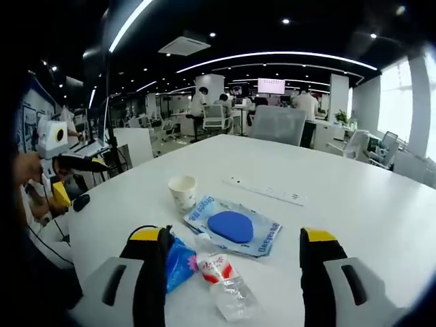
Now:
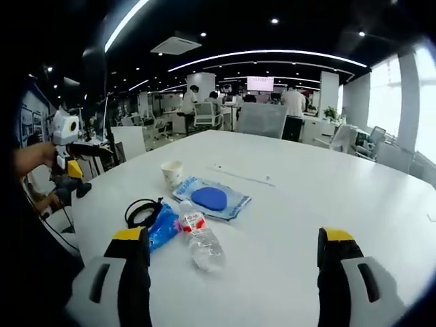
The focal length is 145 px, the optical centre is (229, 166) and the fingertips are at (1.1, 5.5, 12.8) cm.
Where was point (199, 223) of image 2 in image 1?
[225, 271]
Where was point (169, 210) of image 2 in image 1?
[183, 246]
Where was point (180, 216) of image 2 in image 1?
[198, 256]
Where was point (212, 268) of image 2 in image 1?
[244, 320]
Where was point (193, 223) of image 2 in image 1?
[217, 270]
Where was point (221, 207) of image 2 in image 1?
[246, 239]
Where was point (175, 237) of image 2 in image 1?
[192, 278]
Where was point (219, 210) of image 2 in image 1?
[245, 242]
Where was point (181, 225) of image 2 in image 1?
[201, 270]
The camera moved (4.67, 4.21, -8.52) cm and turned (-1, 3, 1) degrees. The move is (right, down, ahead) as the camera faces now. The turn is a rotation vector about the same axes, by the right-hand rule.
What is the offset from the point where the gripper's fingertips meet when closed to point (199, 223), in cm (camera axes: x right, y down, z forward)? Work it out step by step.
Same point in image 1: (225, 271)
Lens distortion: too large to triangulate
Estimated depth ≈ 25.9 cm
Right of the camera ≈ -5.9 cm
Down from the camera ≈ 11.1 cm
Offset = (right, down, depth) - fingertips = (-5.9, 11.1, 25.9) - (1.1, 5.5, 12.8) = (-7.0, 5.6, 13.1) cm
Would the fingertips close on that exact spot? no
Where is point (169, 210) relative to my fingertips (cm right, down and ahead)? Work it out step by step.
Same point in image 1: (183, 246)
Lens distortion: too large to triangulate
Estimated depth ≈ 31.6 cm
Right of the camera ≈ -14.4 cm
Down from the camera ≈ 10.8 cm
Offset = (right, down, depth) - fingertips = (-14.4, 10.8, 31.6) - (1.1, 5.5, 12.8) = (-15.5, 5.3, 18.8) cm
Would the fingertips close on that exact spot? no
